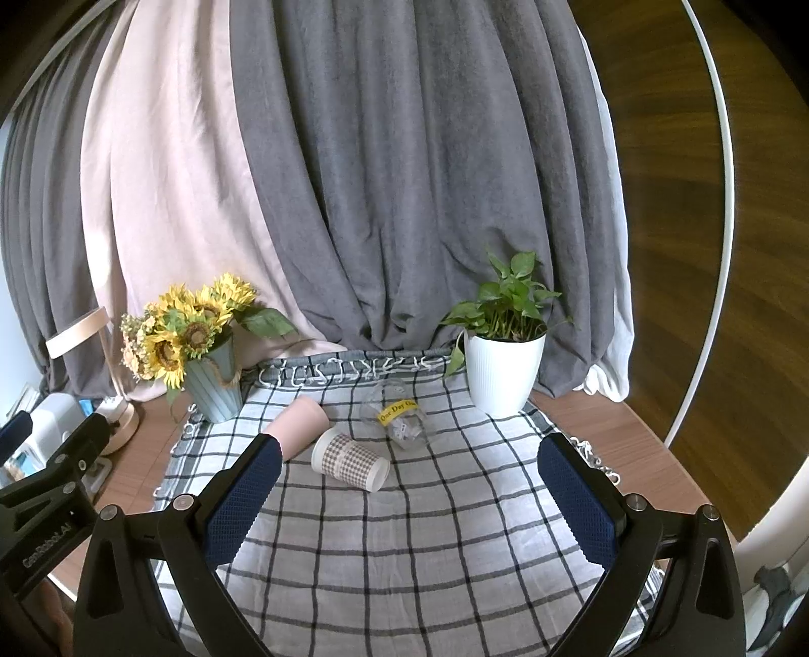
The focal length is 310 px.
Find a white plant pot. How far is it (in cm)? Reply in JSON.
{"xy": [501, 370], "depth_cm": 48.5}
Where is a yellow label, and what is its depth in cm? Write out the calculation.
Location: (389, 414)
Edges: (379, 420), (413, 400)
Size in the image = sqrt((413 - 379)**2 + (420 - 400)**2) = 39 px
Physical size ~ 6.2 cm
Depth = focal length * physical size / size in the image = 310 * 6.2 / 39 = 49.3 cm
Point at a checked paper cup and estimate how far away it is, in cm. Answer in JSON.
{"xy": [338, 457], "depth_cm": 39.9}
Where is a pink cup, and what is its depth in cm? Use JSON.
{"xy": [302, 423], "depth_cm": 47.2}
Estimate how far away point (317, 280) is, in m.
0.58
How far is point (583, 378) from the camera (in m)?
0.55
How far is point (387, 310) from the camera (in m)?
0.65
